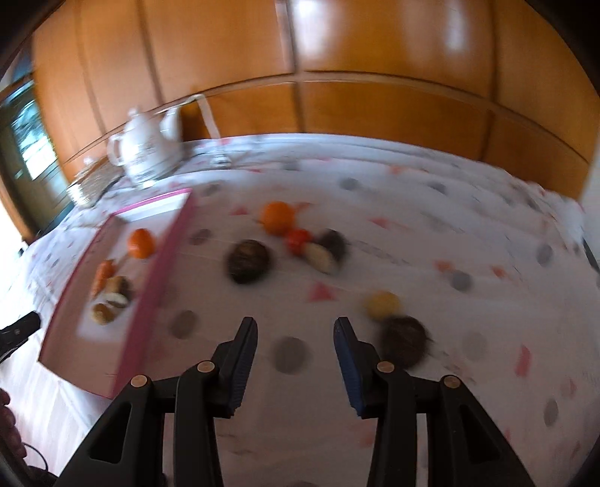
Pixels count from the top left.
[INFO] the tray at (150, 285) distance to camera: 199 mm.
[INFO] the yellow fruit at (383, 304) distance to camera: 174 mm.
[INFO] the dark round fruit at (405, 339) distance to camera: 147 mm.
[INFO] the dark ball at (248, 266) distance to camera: 209 mm.
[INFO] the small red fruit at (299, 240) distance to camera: 226 mm.
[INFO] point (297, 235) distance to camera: 229 mm.
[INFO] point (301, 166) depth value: 337 mm.
